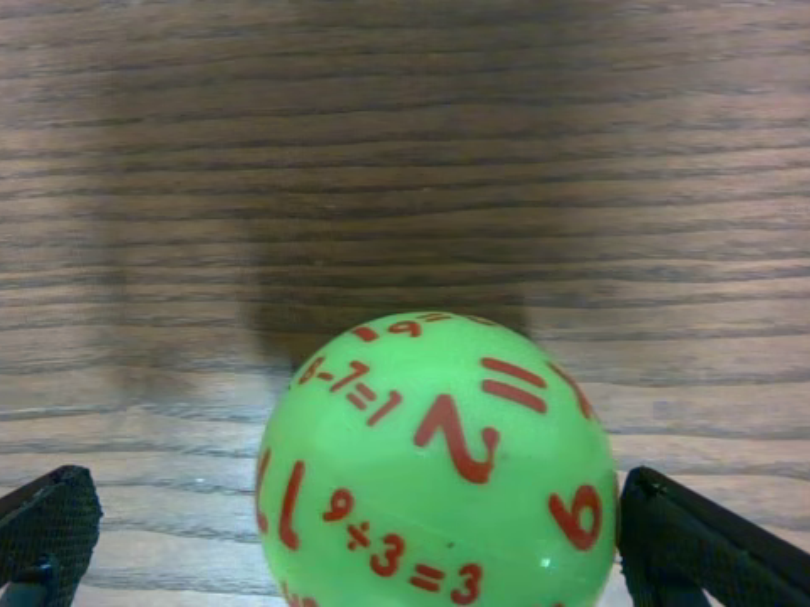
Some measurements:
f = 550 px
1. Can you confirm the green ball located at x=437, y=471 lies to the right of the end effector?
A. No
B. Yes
B
